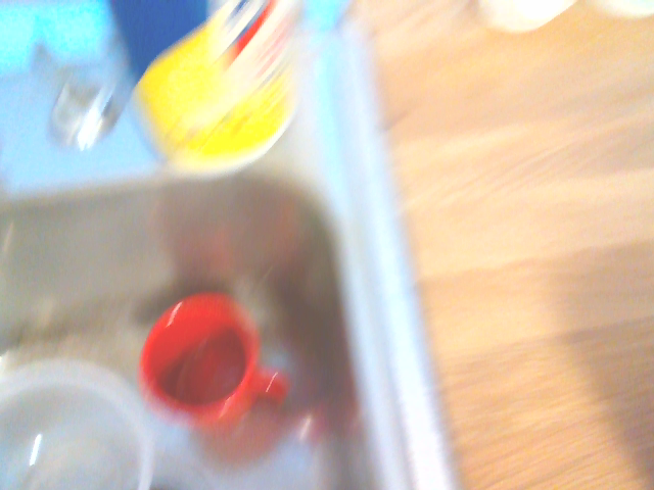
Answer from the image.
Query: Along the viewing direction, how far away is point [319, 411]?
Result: Looks like 20.3 inches.
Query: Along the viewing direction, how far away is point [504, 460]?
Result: Looks like 12.8 inches.
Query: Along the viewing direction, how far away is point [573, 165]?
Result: Looks like 16.0 inches.
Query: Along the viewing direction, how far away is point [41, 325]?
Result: Looks like 21.0 inches.
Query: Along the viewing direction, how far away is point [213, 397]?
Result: Looks like 20.9 inches.
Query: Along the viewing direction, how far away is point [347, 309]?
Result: Looks like 14.5 inches.
